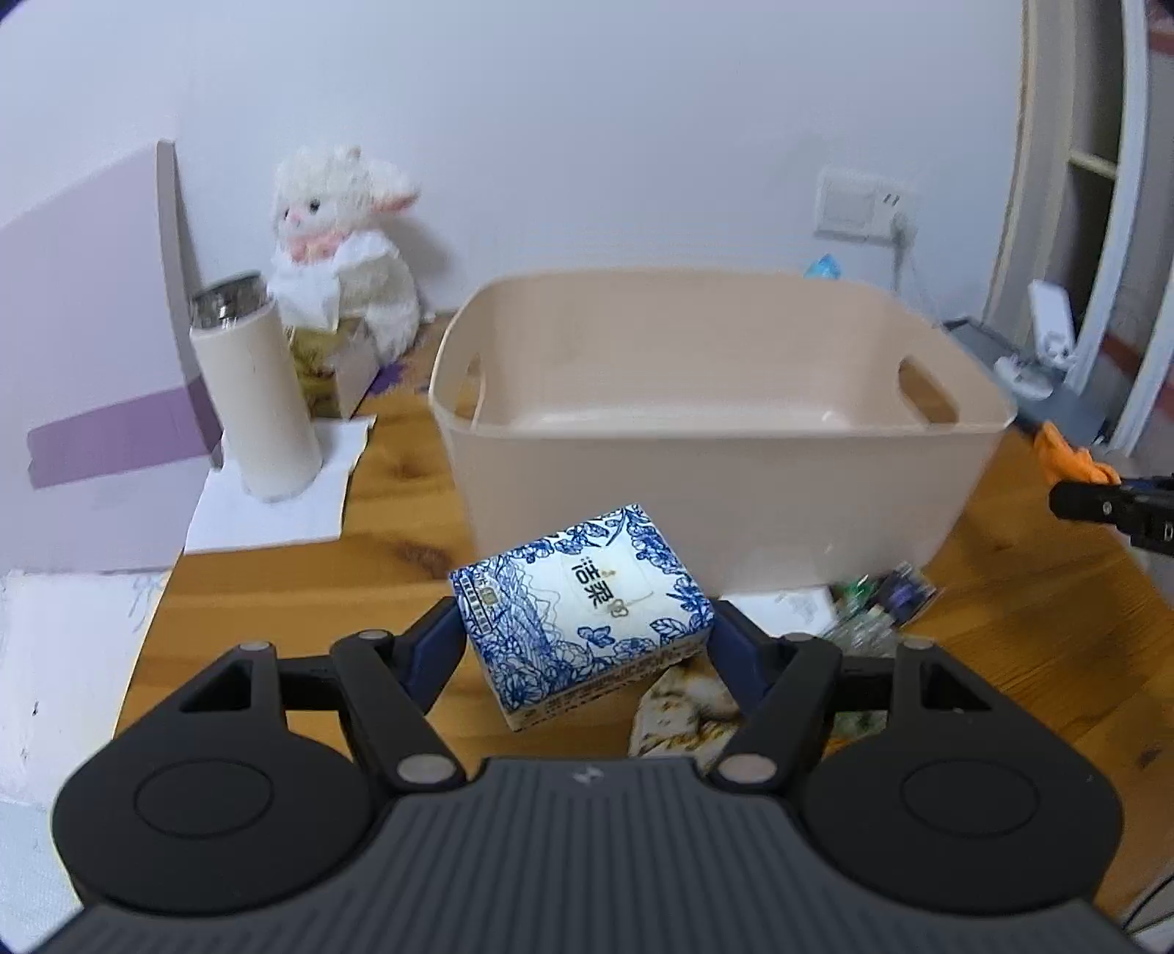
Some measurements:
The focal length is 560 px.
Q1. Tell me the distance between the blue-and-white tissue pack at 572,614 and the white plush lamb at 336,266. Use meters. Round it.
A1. 0.43 meters.

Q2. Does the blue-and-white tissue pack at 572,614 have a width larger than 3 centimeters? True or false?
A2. True.

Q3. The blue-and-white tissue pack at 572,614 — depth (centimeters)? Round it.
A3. 14 centimeters.

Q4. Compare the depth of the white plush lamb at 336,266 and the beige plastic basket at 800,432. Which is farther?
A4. The white plush lamb.

